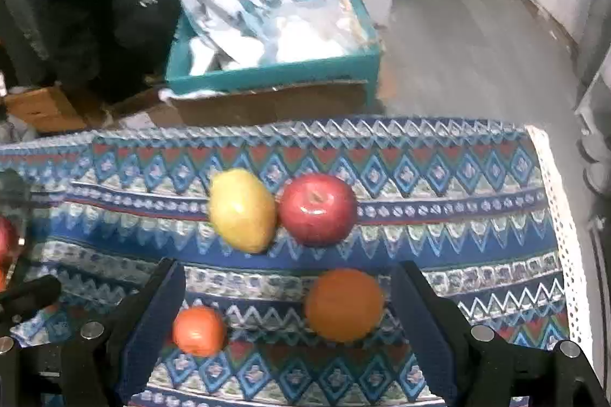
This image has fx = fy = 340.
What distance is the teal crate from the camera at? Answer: About 49.0cm
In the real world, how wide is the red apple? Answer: About 7.1cm
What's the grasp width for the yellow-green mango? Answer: About 6.5cm
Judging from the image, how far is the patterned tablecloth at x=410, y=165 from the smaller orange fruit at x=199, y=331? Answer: About 27.1cm
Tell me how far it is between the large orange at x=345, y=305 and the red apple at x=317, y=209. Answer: About 8.6cm
